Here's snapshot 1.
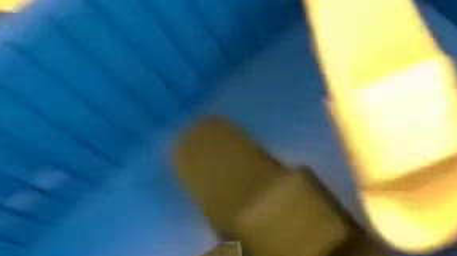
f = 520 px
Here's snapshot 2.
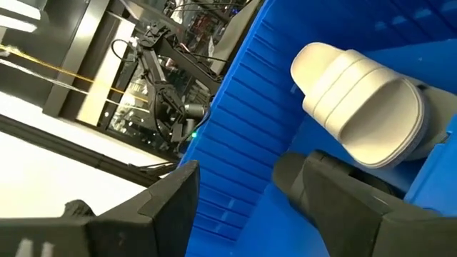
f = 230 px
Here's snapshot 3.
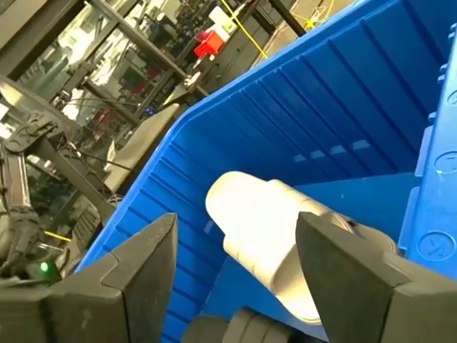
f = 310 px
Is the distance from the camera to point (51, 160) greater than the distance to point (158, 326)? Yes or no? Yes.
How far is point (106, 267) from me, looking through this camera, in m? ~0.066 metres.
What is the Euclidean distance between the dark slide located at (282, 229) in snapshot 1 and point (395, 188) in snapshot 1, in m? ~0.106 metres.
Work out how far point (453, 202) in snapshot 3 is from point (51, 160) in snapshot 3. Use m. ~0.701 metres.
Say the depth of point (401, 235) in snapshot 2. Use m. ~0.052 metres.
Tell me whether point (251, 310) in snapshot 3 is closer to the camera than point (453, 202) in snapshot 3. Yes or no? No.
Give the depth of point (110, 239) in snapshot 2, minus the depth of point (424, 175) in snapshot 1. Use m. -0.351 metres.
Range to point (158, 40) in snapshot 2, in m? ~0.636 metres.
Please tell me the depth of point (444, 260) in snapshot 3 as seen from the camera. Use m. ~0.092 metres.
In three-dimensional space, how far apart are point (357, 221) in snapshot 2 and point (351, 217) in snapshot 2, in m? ~0.003 metres.
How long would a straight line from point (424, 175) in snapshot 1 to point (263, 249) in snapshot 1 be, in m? ~0.152 metres.
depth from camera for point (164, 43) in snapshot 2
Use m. ~0.646 metres.
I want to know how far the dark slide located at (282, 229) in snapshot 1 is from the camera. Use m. ~0.447 metres.
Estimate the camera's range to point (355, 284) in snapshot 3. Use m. ~0.072 metres.
